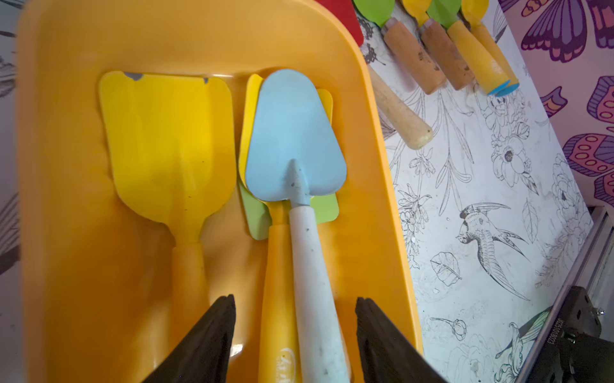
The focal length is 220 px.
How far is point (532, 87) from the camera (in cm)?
36.4
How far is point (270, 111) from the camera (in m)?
0.150
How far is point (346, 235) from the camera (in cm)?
16.3
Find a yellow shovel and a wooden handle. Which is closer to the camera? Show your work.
Yellow shovel: pixel (167, 115), depth ≈ 13.0 cm
Wooden handle: pixel (412, 56), depth ≈ 21.8 cm
Compare the depths: 13.0 < 21.8
Closer to the camera: yellow shovel
